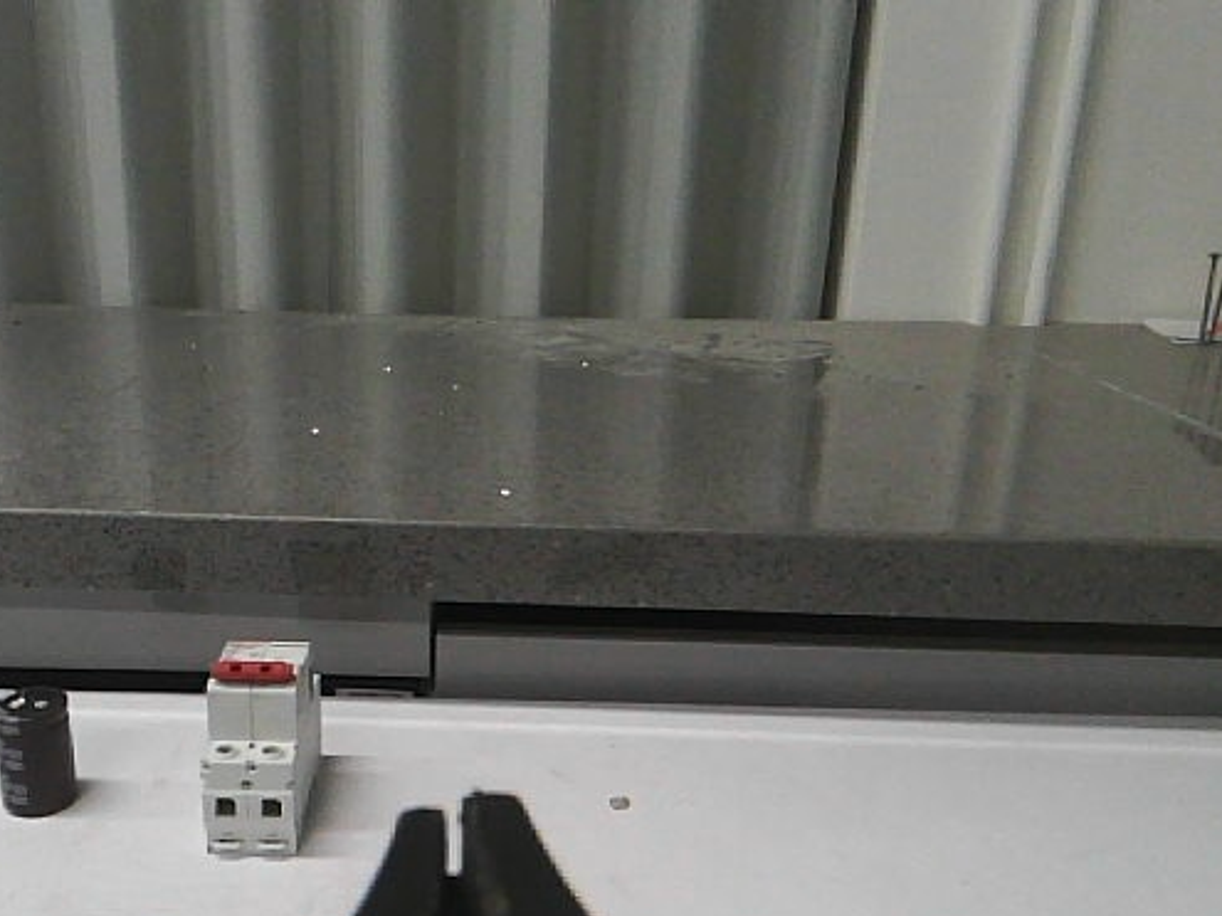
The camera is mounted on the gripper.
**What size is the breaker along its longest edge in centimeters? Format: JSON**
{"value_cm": 8.2}

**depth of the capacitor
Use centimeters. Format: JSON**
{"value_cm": 48.3}

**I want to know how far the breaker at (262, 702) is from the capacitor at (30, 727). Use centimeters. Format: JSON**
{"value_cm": 9.6}

